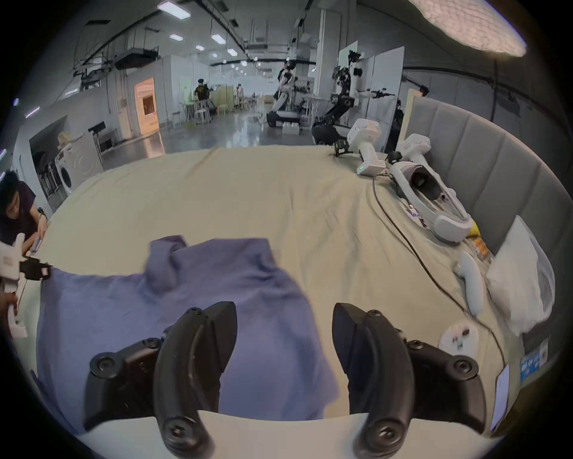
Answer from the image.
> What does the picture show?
A robot's view of a bed with a bluish garment spread on a cream sheet, white devices and a plastic bag on the right, and a large open workspace behind.
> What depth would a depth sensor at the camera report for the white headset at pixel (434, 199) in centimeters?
Roughly 37.8 centimeters from the viewpoint.
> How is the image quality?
The view has dark, vignetted corners and is somewhat soft, with bright ceiling lights in the background.
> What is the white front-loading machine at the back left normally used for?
Washing or drying clothes
